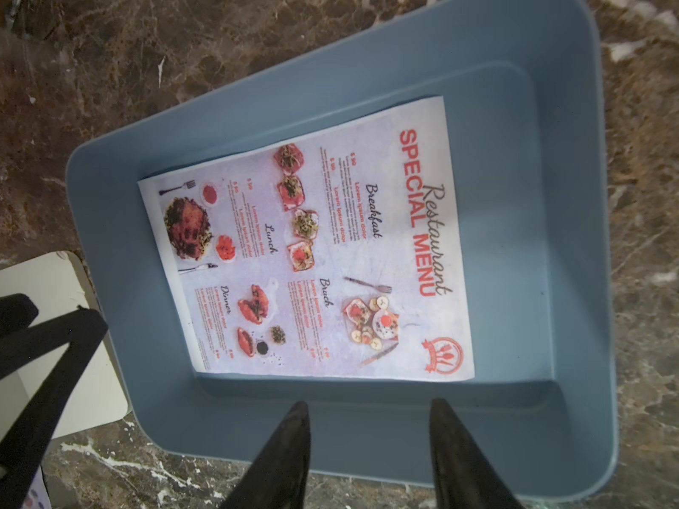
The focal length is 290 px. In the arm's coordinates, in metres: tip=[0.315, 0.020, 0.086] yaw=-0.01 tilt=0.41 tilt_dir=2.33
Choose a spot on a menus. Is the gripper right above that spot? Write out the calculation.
Menus: pixel (307, 232)
Going straight down, the gripper lands at: (406, 326)
Error right in the image: about -0.061 m
Error up in the image: about 0.048 m
Image right, in the arm's axes = (cos(yaw), sin(yaw)) = (cos(-0.01), sin(-0.01)) = (1.000, -0.010)
Image up, in the arm's axes = (-sin(yaw), cos(yaw)) = (0.010, 1.000)
Move = error right * image right + error up * image up = -0.061 * (1.000, -0.010) + 0.048 * (0.010, 1.000) = (-0.061, 0.049) m
New position = tip + move = (0.315, 0.020) + (-0.061, 0.049) = (0.254, 0.069) m
Length of the move = sqrt((-0.061)^2 + 0.049^2) = 0.078 m
Lined up (within 0.02 m)? 0.078 >= 0.02, so no
